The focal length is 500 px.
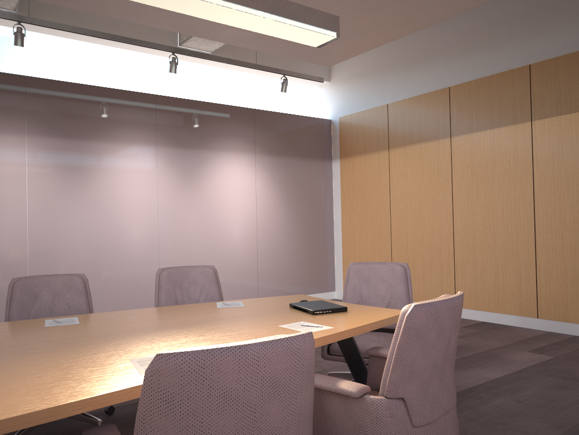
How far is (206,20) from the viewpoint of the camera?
4.48m

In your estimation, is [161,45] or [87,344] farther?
[161,45]

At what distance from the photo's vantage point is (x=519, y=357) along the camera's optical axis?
4598 mm

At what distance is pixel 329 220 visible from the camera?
846cm

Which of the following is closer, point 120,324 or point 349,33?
point 120,324

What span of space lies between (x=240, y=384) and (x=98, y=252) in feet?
17.7

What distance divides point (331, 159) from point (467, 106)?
8.72 ft

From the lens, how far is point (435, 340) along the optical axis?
1921 mm

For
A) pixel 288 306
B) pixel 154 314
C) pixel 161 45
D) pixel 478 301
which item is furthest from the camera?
pixel 478 301

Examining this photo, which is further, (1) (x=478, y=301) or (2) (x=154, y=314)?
(1) (x=478, y=301)

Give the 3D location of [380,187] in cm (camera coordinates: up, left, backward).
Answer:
(45, -138, -764)

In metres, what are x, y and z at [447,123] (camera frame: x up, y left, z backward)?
(1.25, -2.10, -6.67)

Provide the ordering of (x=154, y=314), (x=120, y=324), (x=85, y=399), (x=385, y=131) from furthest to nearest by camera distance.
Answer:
(x=385, y=131)
(x=154, y=314)
(x=120, y=324)
(x=85, y=399)

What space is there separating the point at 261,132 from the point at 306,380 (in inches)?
257

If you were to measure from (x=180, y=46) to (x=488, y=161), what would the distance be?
14.3 feet

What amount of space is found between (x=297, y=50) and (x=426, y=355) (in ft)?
13.5

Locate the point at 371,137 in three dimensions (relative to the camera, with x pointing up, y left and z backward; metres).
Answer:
(1.24, -1.27, -7.79)

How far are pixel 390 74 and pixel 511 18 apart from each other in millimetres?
1904

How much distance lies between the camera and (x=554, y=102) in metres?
5.55

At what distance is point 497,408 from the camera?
3.35 m

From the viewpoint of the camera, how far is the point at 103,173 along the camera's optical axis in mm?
6244

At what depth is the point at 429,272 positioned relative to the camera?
273 inches

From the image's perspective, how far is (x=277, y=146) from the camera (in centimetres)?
786
